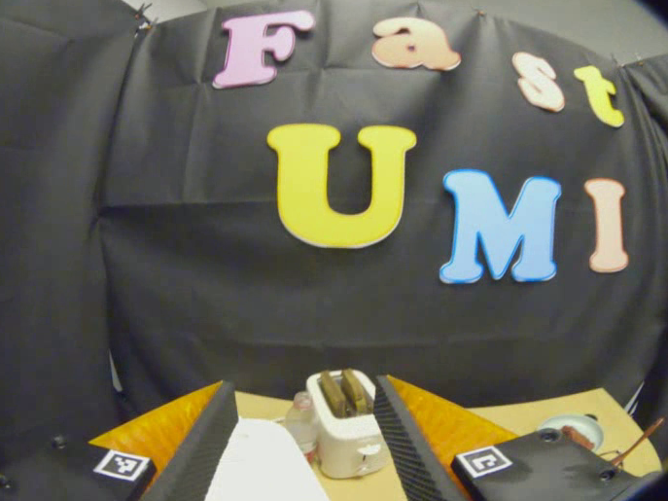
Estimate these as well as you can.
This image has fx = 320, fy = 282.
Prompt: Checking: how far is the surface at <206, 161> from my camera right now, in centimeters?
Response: About 78.2 cm

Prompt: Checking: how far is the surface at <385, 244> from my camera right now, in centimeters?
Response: About 78.3 cm

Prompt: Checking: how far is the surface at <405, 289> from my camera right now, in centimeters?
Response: About 78.8 cm

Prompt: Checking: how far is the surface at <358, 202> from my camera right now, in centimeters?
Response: About 78.9 cm

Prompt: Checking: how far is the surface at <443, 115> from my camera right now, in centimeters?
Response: About 74.6 cm

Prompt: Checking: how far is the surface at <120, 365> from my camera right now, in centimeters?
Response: About 81.3 cm

